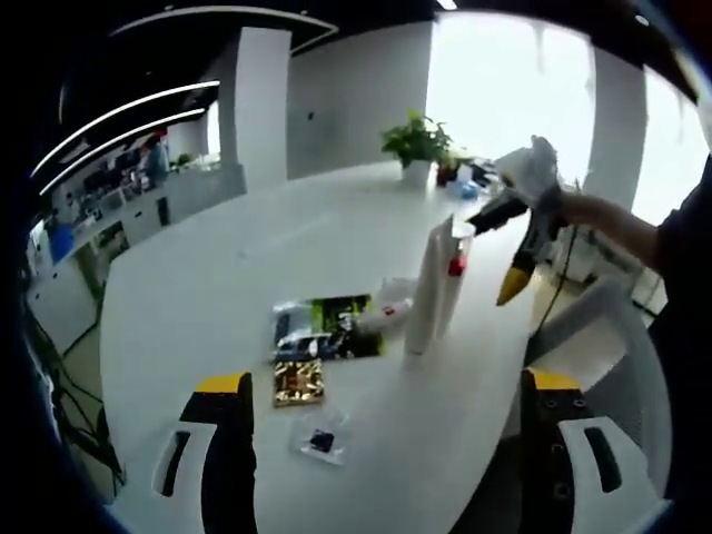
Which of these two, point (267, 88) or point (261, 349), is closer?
point (261, 349)

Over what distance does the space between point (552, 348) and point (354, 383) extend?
0.292m

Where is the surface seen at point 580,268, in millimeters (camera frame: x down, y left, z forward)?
(-51, -1809, 1553)

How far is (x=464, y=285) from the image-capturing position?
1.387 ft

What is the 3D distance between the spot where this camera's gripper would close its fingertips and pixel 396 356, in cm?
17.9

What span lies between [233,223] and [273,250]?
293 millimetres

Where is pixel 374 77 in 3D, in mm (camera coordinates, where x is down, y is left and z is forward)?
(-2184, 52, 1946)

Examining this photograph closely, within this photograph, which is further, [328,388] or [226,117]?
[226,117]

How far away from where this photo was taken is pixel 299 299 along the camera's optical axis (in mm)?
374

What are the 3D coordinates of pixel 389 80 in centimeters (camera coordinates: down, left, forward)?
(-208.5, -11.8, 191.2)

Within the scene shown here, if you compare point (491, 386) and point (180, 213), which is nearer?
point (491, 386)

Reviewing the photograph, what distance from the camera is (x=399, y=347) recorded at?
30.5cm

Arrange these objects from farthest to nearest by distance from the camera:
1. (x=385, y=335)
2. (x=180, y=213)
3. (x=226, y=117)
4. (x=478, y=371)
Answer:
(x=226, y=117) > (x=180, y=213) > (x=385, y=335) > (x=478, y=371)

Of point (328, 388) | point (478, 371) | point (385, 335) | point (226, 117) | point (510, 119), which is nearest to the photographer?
point (328, 388)

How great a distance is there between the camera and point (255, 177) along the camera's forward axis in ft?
7.530

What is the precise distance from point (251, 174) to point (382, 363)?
107.72 inches

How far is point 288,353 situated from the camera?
0.928 feet

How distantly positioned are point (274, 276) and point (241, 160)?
242.6 cm

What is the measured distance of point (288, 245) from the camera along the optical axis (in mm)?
525

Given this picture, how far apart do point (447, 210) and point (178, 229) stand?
3.239 feet

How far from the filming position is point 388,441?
19.9 cm

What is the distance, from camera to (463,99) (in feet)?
5.638

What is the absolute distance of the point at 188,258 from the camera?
46.8 cm

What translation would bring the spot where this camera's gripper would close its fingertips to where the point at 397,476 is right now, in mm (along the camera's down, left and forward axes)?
(146, -21, 42)

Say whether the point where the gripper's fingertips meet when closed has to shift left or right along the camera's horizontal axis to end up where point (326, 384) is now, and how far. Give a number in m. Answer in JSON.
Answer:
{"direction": "left", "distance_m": 0.060}

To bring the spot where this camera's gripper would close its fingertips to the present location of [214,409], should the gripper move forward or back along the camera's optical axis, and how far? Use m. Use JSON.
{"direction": "back", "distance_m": 0.065}

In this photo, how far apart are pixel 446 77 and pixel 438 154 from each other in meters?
1.618
